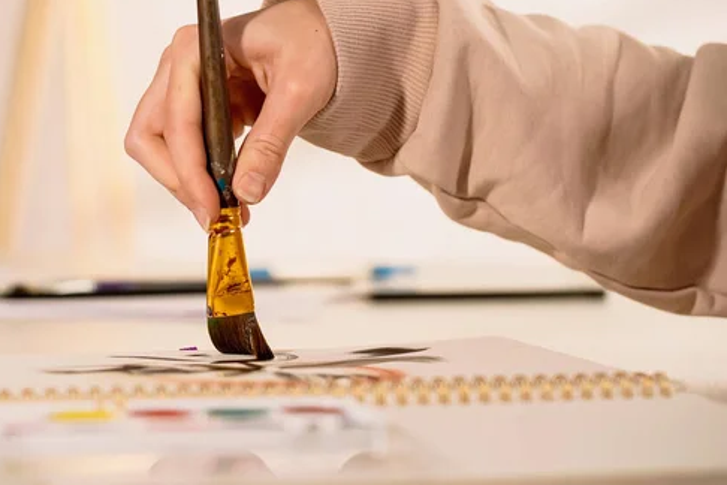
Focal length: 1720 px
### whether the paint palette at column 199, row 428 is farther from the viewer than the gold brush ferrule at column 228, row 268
no

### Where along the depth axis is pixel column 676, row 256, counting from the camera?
93.4 cm

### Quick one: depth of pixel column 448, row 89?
91.4 cm

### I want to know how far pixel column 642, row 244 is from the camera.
91.8 cm

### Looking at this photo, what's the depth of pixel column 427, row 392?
68.7 cm

